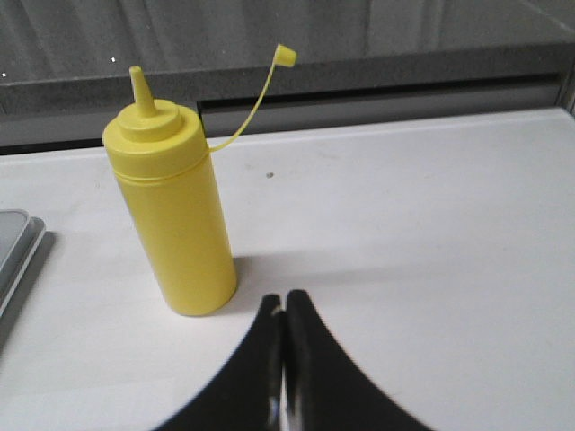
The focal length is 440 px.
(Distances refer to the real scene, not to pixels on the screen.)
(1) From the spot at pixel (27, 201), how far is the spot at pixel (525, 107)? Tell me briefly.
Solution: Just about 61.9 centimeters.
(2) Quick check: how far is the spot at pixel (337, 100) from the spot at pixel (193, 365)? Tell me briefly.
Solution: 38.0 centimeters or so.
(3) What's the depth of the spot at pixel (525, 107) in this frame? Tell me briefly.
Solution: The spot at pixel (525, 107) sits about 58.2 centimeters away.
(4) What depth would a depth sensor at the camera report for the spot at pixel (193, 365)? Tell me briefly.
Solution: The camera is 33.4 centimeters from the spot at pixel (193, 365).
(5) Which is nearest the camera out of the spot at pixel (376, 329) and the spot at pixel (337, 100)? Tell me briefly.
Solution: The spot at pixel (376, 329) sits closer.
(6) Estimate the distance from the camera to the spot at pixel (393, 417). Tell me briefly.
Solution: Depth: 6.3 centimeters.
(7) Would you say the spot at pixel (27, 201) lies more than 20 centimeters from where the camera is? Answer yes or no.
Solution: Yes.
